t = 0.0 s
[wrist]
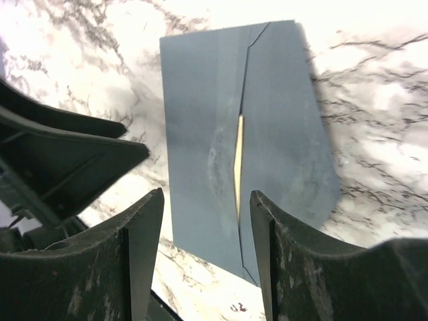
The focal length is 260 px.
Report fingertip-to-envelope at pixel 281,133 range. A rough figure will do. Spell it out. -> Eight centimetres
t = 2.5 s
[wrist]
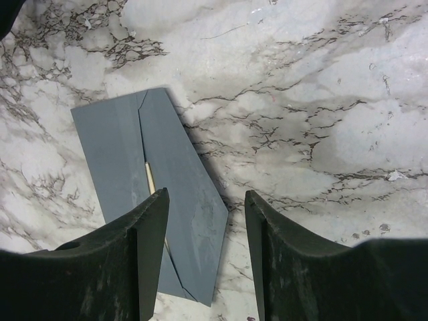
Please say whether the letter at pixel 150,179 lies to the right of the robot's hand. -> Nope
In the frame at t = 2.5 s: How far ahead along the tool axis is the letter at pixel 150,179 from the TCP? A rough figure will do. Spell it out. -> Seven centimetres
